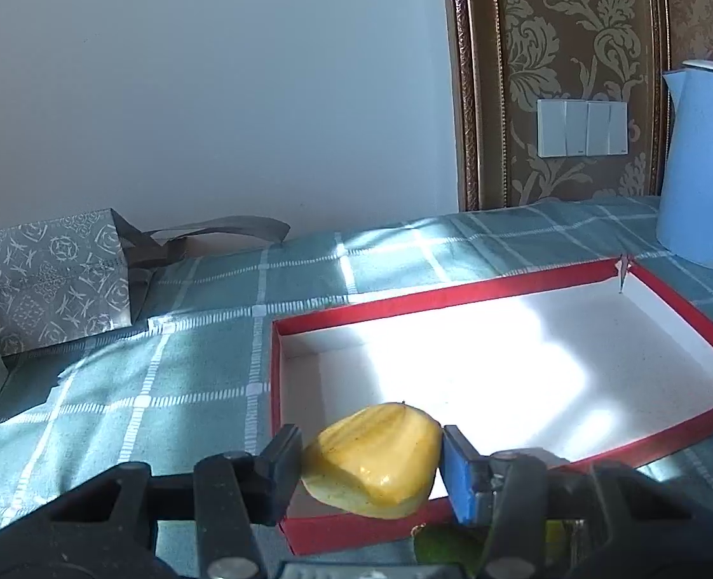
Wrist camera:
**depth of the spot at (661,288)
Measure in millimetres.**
335

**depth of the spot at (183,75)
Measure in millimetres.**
607

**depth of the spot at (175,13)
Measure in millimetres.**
564

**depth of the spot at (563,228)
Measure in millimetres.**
548

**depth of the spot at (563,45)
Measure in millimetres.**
590

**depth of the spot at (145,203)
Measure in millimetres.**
677

